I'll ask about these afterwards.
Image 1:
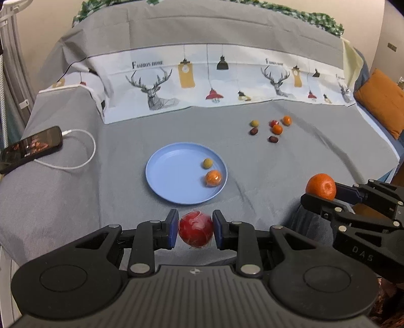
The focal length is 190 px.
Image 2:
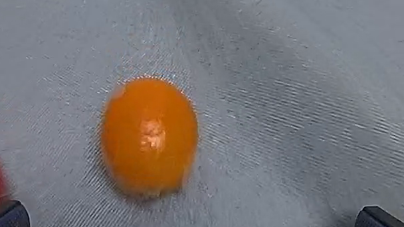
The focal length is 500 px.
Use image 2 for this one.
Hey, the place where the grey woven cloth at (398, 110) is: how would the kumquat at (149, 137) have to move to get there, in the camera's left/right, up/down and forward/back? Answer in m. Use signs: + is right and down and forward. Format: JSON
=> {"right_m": 0.092, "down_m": -0.008, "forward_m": 0.017}
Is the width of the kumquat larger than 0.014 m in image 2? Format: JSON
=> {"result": true}
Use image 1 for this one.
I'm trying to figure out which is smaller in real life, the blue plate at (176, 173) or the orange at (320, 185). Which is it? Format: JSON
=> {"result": "orange"}
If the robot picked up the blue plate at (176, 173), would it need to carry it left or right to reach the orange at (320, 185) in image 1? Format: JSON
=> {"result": "right"}
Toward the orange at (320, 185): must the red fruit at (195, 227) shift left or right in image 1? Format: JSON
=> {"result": "right"}
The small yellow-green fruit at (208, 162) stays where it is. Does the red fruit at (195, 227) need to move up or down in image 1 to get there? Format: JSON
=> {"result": "up"}
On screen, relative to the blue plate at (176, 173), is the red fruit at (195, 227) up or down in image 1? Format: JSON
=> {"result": "down"}
